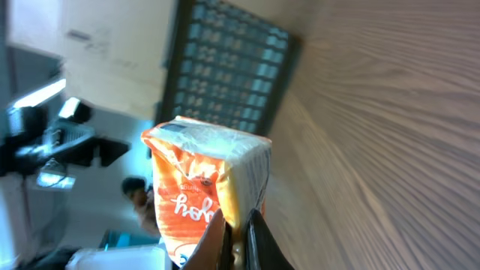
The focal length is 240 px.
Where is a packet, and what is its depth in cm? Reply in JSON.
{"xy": [211, 158], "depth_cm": 8.5}
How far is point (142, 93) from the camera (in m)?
0.860
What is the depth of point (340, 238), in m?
0.276
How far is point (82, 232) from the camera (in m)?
2.765
